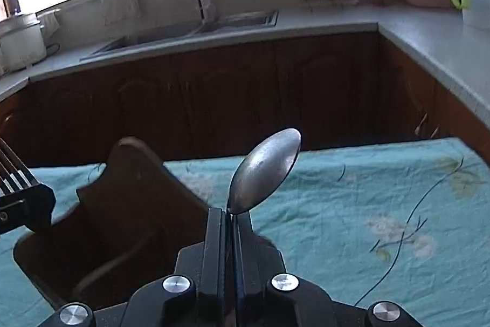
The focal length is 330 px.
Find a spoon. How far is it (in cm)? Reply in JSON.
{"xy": [266, 169], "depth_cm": 11.2}
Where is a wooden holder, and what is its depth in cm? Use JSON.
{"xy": [120, 220], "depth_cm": 18.2}
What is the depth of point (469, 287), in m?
0.203
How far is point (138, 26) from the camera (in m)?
1.644
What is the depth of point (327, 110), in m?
1.126
